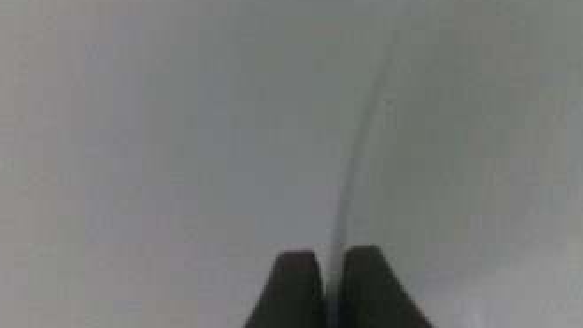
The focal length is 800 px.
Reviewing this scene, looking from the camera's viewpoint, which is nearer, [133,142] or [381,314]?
[381,314]

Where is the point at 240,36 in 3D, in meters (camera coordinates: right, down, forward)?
(-0.016, -0.040, 0.252)

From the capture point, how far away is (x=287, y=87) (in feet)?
0.832

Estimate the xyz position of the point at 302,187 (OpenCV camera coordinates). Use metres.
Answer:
(0.003, 0.007, 0.252)

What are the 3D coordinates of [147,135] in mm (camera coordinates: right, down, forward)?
(-44, -9, 248)

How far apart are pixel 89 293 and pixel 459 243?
0.132m

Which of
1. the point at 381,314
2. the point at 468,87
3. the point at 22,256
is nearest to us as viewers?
the point at 381,314

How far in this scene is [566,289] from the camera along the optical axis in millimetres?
156

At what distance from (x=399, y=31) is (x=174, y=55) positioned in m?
0.073

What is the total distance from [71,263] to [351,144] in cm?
9.3

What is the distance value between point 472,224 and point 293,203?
10.5cm

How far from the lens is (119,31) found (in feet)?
0.816

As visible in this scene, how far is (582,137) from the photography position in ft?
0.489

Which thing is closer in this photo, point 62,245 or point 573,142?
point 573,142

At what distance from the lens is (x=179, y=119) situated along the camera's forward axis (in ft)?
0.817

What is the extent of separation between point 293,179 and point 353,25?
54mm

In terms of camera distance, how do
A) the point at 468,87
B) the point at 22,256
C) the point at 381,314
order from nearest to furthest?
the point at 381,314, the point at 468,87, the point at 22,256

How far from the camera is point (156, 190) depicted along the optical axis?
0.248 m

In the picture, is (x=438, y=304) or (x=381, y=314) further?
(x=438, y=304)

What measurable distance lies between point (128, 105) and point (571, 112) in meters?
0.143

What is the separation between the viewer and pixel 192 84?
0.820ft

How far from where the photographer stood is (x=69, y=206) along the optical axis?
24.5cm

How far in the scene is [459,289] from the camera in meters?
0.157
